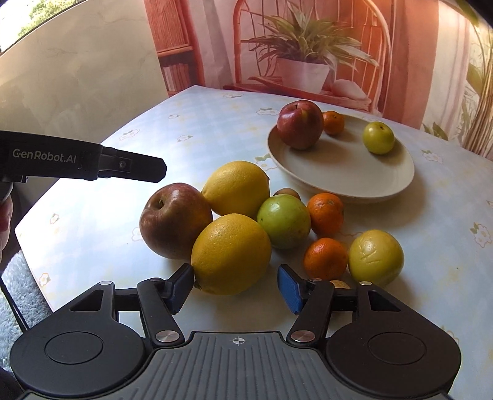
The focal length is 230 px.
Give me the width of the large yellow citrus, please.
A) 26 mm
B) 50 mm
B
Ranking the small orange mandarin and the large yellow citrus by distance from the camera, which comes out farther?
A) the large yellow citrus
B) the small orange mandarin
B
